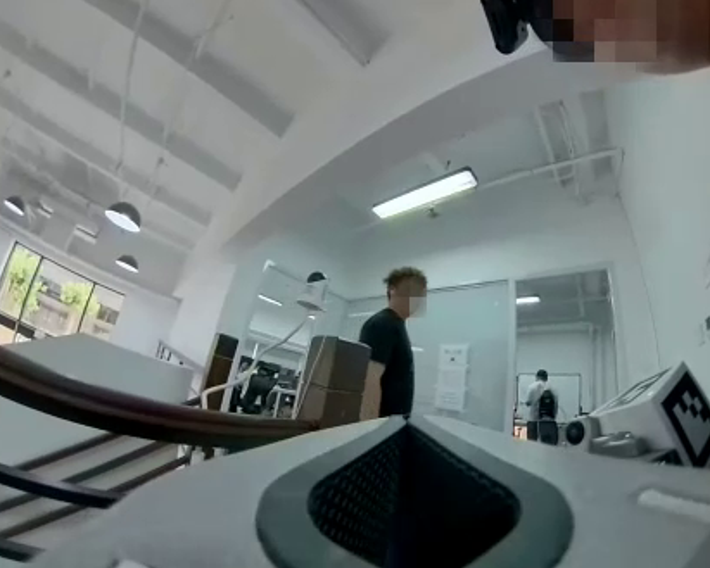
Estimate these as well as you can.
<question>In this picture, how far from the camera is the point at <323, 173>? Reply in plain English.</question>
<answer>Relative to the camera, the point at <323, 173> sits at a depth of 140.4cm.</answer>
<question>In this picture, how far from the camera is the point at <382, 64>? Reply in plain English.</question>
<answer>Relative to the camera, the point at <382, 64> sits at a depth of 160.8cm.</answer>
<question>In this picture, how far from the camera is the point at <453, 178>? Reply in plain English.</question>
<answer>Relative to the camera, the point at <453, 178> sits at a depth of 208.9cm.</answer>
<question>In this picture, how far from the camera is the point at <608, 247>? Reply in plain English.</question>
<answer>Relative to the camera, the point at <608, 247> sits at a depth of 163.2cm.</answer>
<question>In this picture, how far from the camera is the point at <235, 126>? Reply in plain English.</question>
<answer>Relative to the camera, the point at <235, 126> sits at a depth of 298.9cm.</answer>
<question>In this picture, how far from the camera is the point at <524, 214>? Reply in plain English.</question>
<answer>Relative to the camera, the point at <524, 214> sits at a depth of 240.3cm.</answer>
